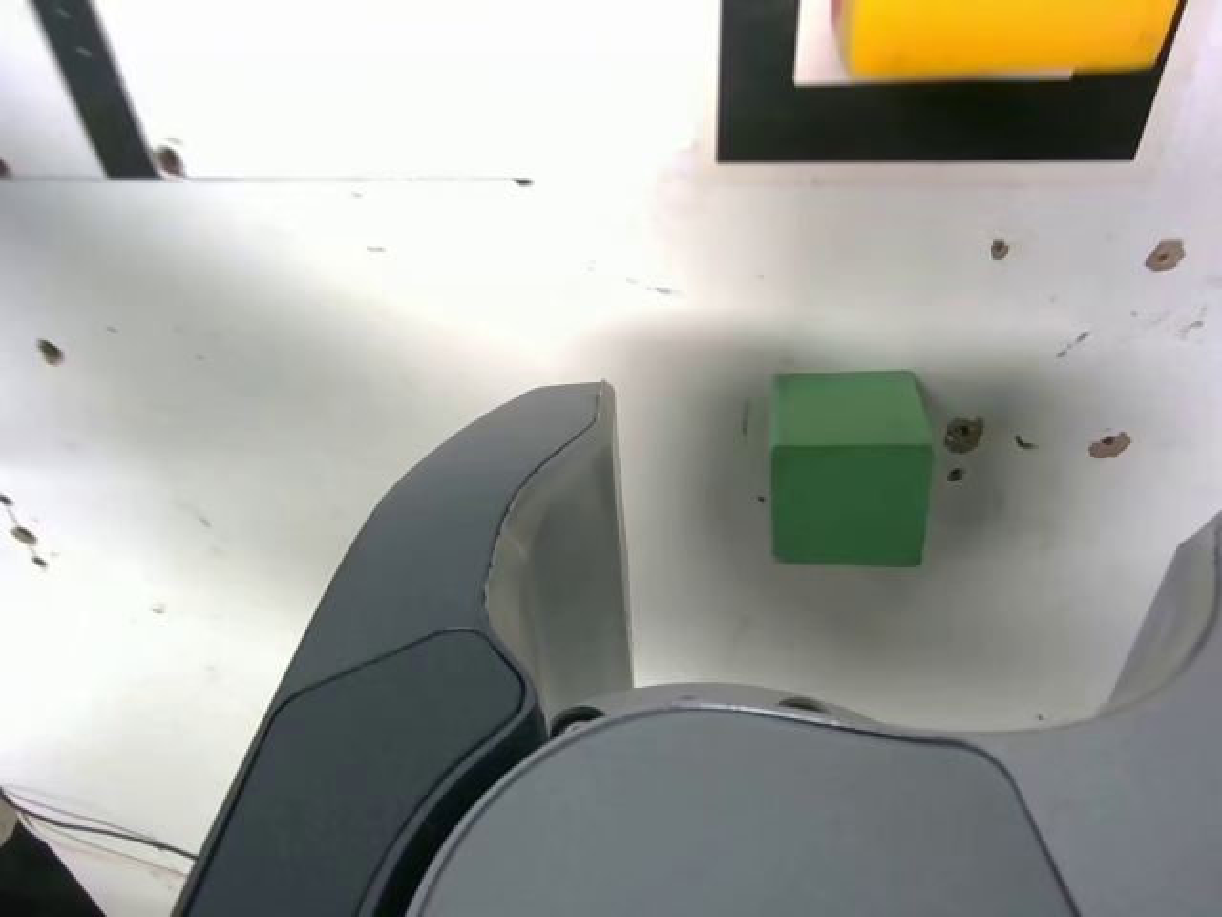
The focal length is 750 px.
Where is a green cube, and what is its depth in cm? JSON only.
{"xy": [850, 430], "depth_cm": 19.0}
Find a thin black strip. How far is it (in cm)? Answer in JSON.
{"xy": [111, 134], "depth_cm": 22.1}
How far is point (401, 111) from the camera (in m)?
0.201
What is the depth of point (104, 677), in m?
0.397
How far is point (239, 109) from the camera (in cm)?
21.0
